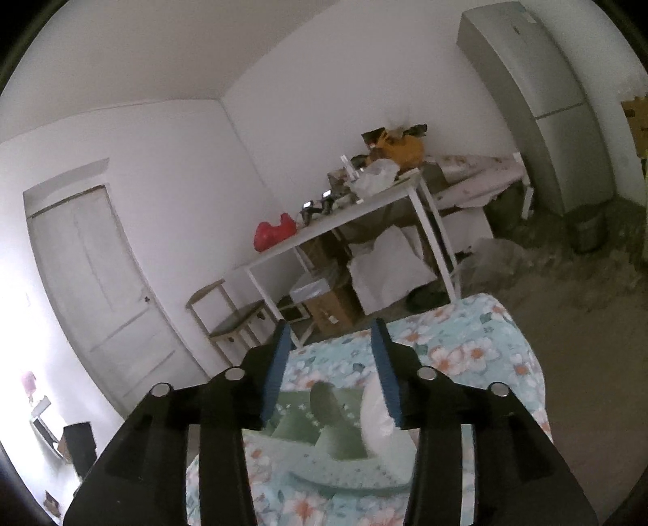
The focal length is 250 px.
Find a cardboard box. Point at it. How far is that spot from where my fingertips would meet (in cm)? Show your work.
Where the fingertips would meet: at (332, 332), depth ~ 12.9 cm
Cardboard box: at (336, 311), depth ~ 156.0 cm
Ahead = object depth - fingertip depth = 156.0 - 12.9 = 143.1 cm
Right of the fingertips ~ 3.4 cm
Down from the fingertips ~ 26.3 cm
Total distance = sqrt(ahead**2 + right**2 + down**2) = sqrt(143.1**2 + 3.4**2 + 26.3**2) = 145.5 cm
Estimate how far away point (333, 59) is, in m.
1.779
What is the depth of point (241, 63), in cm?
198.6
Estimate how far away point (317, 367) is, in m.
0.470
